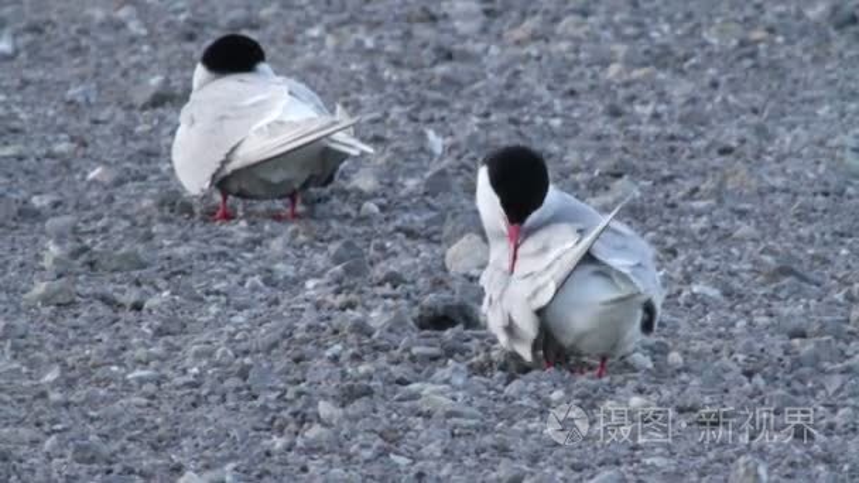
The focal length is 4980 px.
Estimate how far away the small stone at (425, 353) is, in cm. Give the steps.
Endpoints: (410, 350), (444, 354)
Physical size ≈ 9.5 cm
Apparent size = √((444 − 410)² + (354 − 350)²) = 34 px
Depth = focal length × physical size / apparent size = 4980 × 9.5 / 34 = 1391.5 cm
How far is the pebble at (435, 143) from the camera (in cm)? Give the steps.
Endpoints: (432, 128), (437, 158)
Physical size ≈ 12.1 cm
Apparent size = √((437 − 432)² + (158 − 128)²) = 30 px
Depth = focal length × physical size / apparent size = 4980 × 12.1 / 30 = 2008.6 cm
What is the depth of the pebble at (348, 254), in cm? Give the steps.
Endpoints: (328, 255), (362, 248)
Physical size ≈ 11.5 cm
Apparent size = √((362 − 328)² + (255 − 248)²) = 35 px
Depth = focal length × physical size / apparent size = 4980 × 11.5 / 35 = 1636.3 cm
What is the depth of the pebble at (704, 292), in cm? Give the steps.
Endpoints: (689, 287), (722, 295)
Physical size ≈ 10.6 cm
Apparent size = √((722 − 689)² + (295 − 287)²) = 34 px
Depth = focal length × physical size / apparent size = 4980 × 10.6 / 34 = 1552.6 cm
